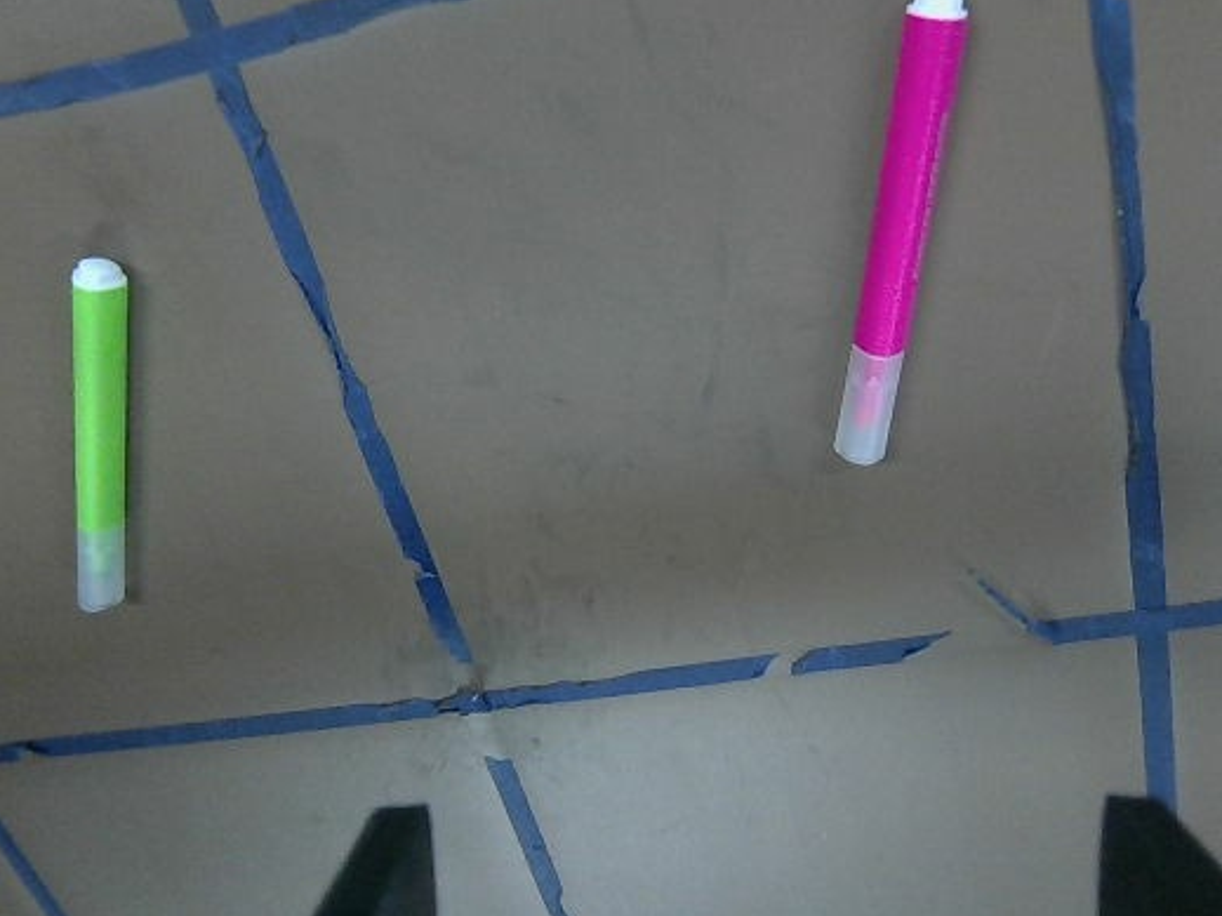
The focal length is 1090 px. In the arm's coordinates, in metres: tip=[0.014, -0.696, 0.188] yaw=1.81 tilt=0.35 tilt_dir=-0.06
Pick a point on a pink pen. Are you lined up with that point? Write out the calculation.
Pink pen: at (935, 31)
Spot straight below the gripper: (786, 368)
Error right in the image ≈ 0.034 m
Error up in the image ≈ 0.098 m
Image right, in the arm's axes = (cos(yaw), sin(yaw)) = (cos(1.81), sin(1.81)) = (-0.237, 0.972)
Image up, in the arm's axes = (-sin(yaw), cos(yaw)) = (-0.972, -0.237)
Move = error right * image right + error up * image up = 0.034 * (-0.237, 0.972) + 0.098 * (-0.972, -0.237) = (-0.103, 0.010) m
New position = tip + move = (0.014, -0.696) + (-0.103, 0.010) = (-0.089, -0.686) m
Distance to move = sqrt((-0.103)^2 + 0.010^2) = 0.103 m
Lined up (within 0.02 m)? 0.103 >= 0.02, so no
